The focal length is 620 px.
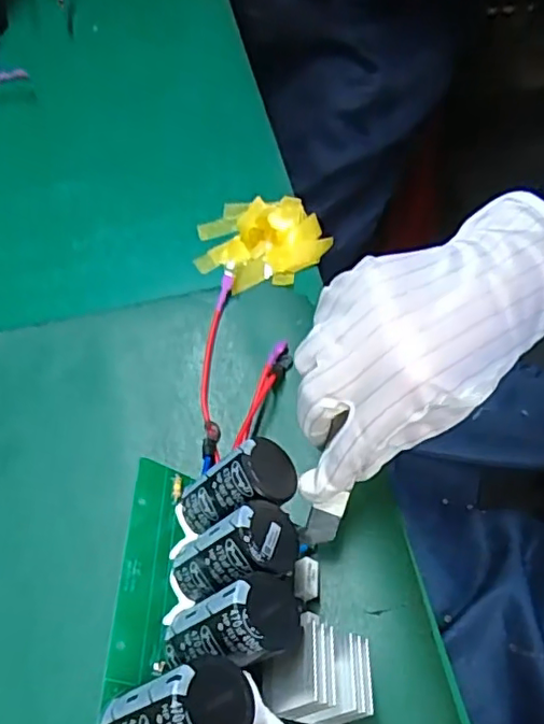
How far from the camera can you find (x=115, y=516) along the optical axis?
1.230ft

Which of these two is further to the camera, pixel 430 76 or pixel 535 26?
pixel 535 26

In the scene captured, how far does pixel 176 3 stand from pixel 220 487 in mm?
555

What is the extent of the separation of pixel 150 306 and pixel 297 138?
1.727 ft

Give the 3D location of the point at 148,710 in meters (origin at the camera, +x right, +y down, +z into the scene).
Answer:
(-0.043, 0.123, 0.196)

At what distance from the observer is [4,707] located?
1.004 feet

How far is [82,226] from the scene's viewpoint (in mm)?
518

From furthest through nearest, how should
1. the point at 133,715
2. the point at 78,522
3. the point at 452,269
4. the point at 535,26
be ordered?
1. the point at 535,26
2. the point at 78,522
3. the point at 452,269
4. the point at 133,715

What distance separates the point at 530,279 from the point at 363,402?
0.303ft

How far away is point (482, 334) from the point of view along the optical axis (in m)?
0.279

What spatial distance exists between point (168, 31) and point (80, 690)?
1.805ft

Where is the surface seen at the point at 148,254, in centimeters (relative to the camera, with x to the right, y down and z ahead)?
(-8.7, -6.7, 49.1)

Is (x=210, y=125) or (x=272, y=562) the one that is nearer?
(x=272, y=562)

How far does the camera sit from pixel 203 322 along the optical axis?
45.3 cm

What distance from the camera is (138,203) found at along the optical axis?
20.73 inches

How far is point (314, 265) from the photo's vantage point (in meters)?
0.476

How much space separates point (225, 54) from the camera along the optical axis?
59.9cm

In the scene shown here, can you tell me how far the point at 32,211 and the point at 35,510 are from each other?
9.72 inches

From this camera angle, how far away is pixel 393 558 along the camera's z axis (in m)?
0.343

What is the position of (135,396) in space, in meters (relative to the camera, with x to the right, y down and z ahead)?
(-0.087, 0.030, 0.416)

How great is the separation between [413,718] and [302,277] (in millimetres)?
306

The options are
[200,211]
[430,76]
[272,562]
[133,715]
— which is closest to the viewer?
[133,715]

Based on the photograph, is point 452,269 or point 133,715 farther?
point 452,269
